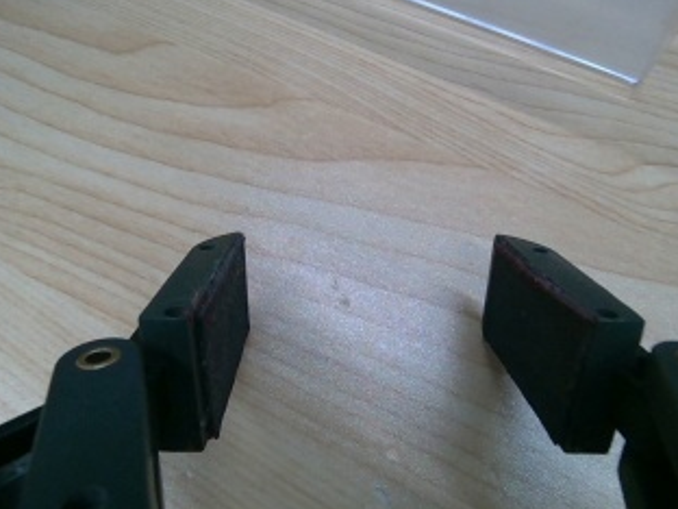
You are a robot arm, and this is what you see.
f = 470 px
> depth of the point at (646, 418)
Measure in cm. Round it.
7cm
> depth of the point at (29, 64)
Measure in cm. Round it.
15cm
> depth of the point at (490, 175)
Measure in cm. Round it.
13cm
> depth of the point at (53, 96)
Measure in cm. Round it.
15cm
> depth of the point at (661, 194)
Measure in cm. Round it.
13cm
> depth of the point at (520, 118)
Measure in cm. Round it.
15cm
